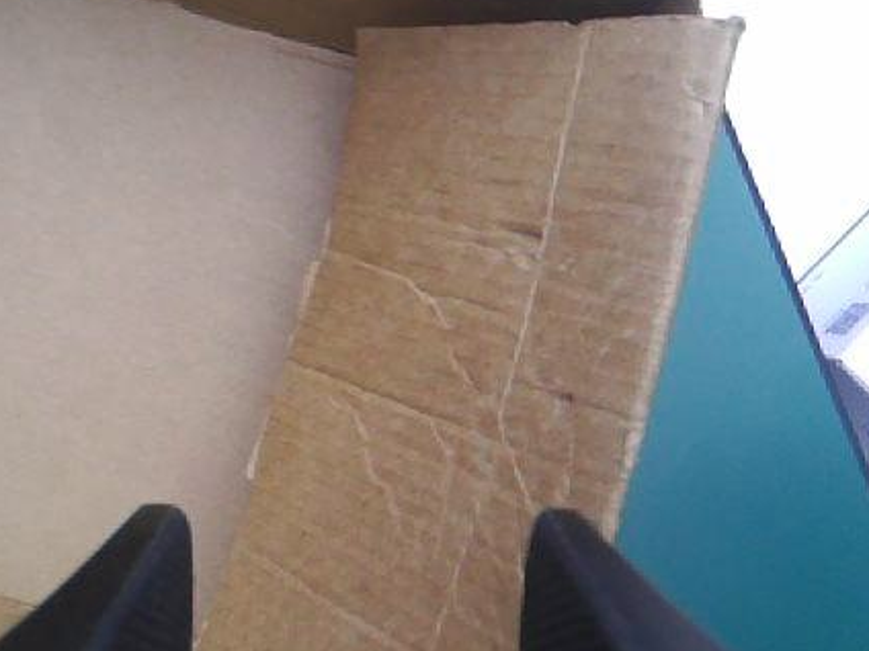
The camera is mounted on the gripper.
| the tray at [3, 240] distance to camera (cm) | 29.1 |
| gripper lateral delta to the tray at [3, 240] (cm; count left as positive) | 10.0 |
